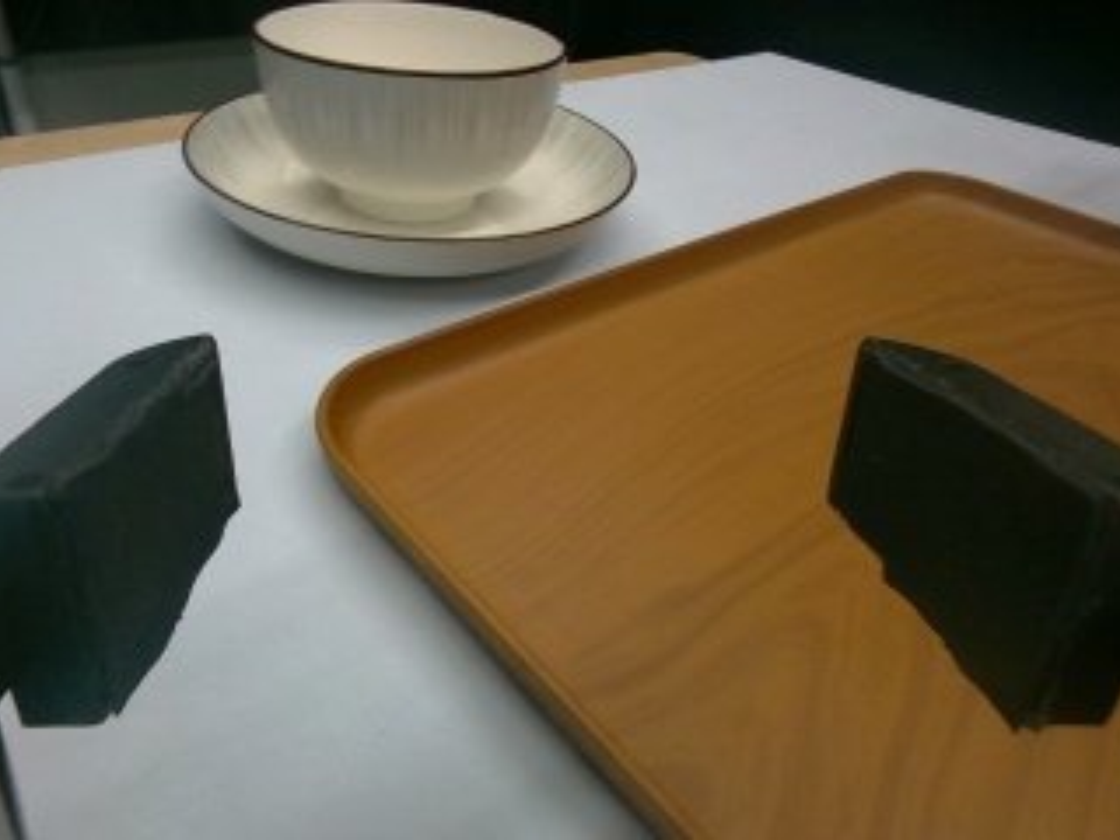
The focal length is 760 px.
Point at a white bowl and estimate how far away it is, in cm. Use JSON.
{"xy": [407, 85], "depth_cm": 24.0}
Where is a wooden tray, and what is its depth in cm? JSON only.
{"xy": [579, 446], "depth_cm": 20.8}
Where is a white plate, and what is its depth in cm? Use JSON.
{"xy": [491, 250], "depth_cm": 25.1}
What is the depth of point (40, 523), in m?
0.06
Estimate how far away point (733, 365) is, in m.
0.25
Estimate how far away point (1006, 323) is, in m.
0.29
